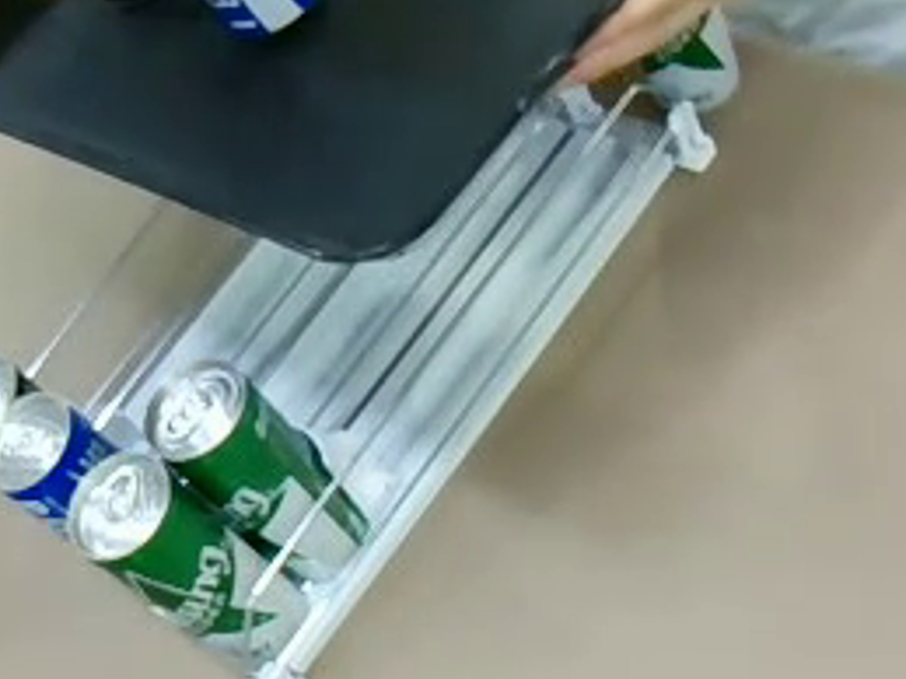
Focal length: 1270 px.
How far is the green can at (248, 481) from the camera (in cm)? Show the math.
Actual size ≈ 4.9 cm
Opposite edges: (222, 510), (297, 431)
Size in the image = √((297 - 222)² + (510 - 431)²) = 109 px
Depth = focal length × actual size / size in the image = 1270 × 4.9 / 109 = 57.1 cm
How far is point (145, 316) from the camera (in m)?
0.799
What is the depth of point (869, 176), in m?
0.624
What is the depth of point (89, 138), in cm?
60.1
